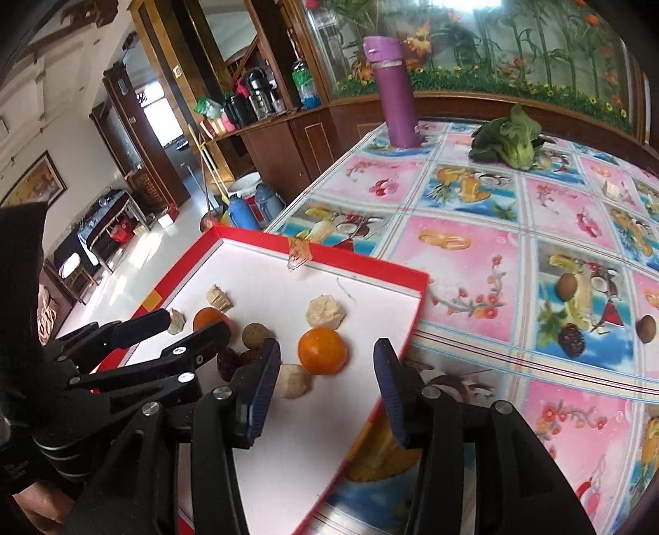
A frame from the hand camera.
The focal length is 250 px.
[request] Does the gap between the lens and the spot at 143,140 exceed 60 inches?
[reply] Yes
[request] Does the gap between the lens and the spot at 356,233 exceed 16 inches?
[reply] No
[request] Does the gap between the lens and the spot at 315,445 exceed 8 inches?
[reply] No
